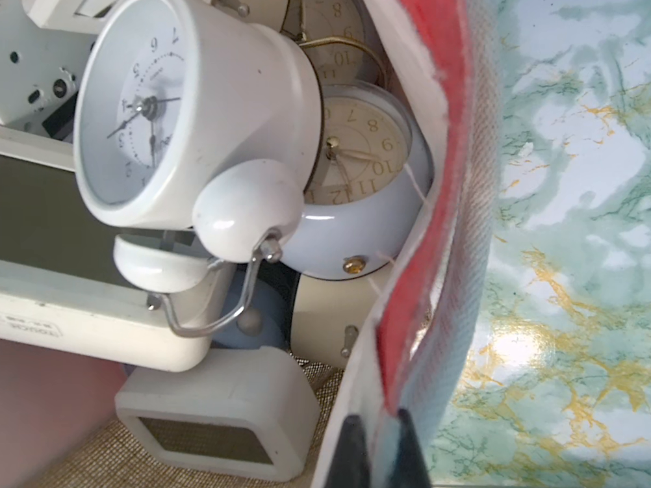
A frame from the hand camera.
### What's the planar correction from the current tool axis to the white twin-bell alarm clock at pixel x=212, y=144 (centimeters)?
Left: 3.9 cm, up: 4.5 cm

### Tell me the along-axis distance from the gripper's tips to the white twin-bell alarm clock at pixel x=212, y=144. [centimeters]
5.3 cm

